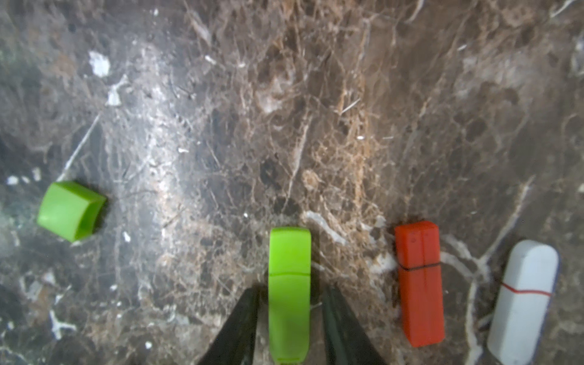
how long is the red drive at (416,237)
5.5 cm

